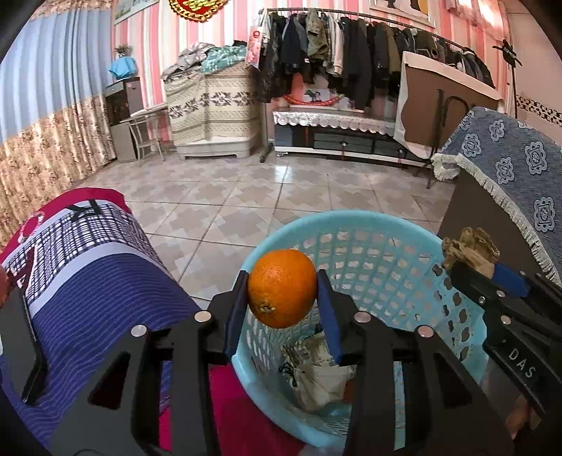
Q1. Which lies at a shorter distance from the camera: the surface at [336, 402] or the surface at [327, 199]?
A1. The surface at [336, 402]

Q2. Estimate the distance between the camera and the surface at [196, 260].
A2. 0.862 m

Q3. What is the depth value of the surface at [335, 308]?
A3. 0.081 m

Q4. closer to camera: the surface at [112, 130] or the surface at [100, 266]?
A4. The surface at [100, 266]

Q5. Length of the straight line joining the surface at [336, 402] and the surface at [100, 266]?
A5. 0.337 m

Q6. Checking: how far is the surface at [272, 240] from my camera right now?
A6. 0.209 m

